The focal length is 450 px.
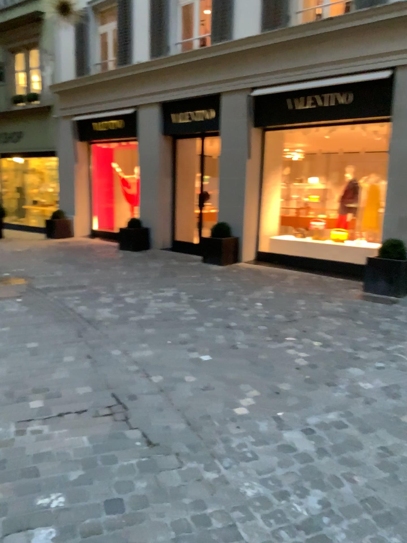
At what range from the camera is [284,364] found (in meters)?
3.56

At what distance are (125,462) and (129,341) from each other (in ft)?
6.09

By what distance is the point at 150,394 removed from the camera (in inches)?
119

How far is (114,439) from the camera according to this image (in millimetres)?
2443

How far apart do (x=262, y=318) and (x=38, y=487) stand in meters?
3.17

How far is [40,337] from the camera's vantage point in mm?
4062

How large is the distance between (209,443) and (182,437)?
16 cm

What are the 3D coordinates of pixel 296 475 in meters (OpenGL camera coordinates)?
(0.45, -1.00, -2.17)

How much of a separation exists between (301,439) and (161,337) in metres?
1.96

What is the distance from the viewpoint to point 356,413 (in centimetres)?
278

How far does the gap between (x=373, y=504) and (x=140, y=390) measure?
5.29 feet

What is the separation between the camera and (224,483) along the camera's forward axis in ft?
6.88

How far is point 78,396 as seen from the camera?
293cm

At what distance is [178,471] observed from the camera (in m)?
2.19

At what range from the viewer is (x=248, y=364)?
11.6ft

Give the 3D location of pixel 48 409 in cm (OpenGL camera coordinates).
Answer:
(-93, -87, -274)

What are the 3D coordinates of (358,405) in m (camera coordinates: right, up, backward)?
(1.00, -0.89, -2.90)
